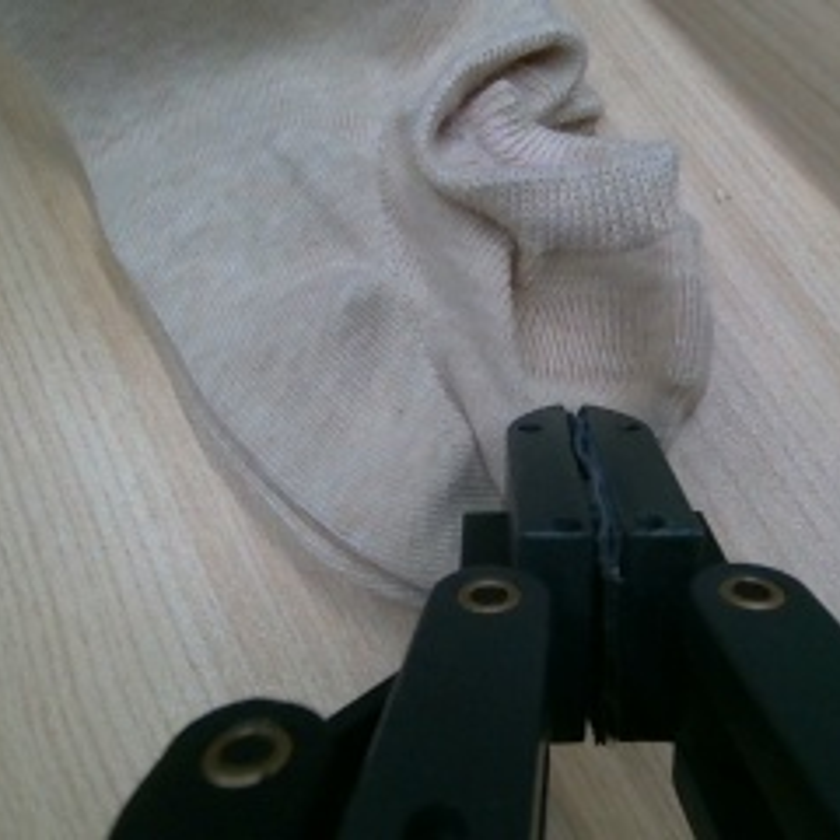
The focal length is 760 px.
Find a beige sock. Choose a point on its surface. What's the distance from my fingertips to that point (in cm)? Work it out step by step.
Where the fingertips would meet: pixel (565, 478), depth ≈ 11.2 cm
Beige sock: pixel (407, 253), depth ≈ 12.2 cm
Ahead = object depth − fingertip depth = 12.2 − 11.2 = 1.0 cm
Right of the fingertips ≈ -2.5 cm
Down from the fingertips ≈ -3.5 cm
Distance = √(ahead² + right² + down²) = √(1.0² + (-2.5)² + (-3.5)²) = 4.4 cm
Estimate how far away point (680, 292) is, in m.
0.108
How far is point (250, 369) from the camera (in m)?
0.109
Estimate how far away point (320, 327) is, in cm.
11.4
